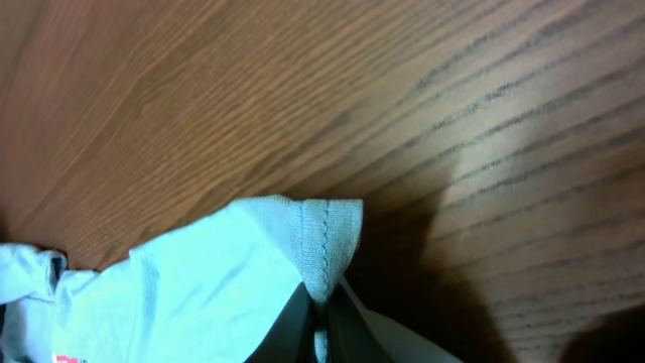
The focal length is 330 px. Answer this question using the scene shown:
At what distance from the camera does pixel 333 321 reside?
0.070 metres

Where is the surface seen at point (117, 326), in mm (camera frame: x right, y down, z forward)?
(-189, 136, 302)

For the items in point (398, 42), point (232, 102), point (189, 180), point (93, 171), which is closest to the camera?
point (398, 42)

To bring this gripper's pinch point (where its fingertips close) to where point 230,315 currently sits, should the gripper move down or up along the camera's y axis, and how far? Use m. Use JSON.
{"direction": "down", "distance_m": 0.052}

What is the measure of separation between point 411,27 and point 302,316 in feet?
0.391

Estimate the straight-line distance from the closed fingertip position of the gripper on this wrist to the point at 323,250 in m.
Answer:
0.014

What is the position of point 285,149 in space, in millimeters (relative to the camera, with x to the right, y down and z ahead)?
(-18, -16, 175)

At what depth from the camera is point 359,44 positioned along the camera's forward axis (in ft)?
0.482

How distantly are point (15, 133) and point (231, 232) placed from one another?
396 millimetres

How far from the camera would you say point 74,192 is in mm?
329

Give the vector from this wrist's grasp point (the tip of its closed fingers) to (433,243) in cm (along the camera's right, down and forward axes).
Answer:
(4.8, -0.8, 4.3)

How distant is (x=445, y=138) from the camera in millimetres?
131

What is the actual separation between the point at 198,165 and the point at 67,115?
0.677 ft

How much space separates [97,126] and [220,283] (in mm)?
192

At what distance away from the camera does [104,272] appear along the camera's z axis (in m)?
0.299

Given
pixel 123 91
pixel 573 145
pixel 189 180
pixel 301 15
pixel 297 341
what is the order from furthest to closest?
pixel 123 91, pixel 189 180, pixel 301 15, pixel 573 145, pixel 297 341

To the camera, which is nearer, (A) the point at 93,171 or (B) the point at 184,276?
(B) the point at 184,276

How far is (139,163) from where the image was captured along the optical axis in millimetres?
255

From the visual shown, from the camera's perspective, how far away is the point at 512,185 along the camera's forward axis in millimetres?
120

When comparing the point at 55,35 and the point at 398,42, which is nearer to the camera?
the point at 398,42

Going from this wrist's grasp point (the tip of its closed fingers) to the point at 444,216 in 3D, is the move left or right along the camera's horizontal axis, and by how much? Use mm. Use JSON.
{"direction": "right", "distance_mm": 52}

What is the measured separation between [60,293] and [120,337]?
0.109 m

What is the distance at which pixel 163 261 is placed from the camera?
241 mm

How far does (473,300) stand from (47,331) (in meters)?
0.500

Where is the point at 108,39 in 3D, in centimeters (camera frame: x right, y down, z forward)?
(-17.3, -11.5, 26.4)

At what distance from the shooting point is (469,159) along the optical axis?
0.416 ft

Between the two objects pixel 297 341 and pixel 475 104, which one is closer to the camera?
pixel 297 341
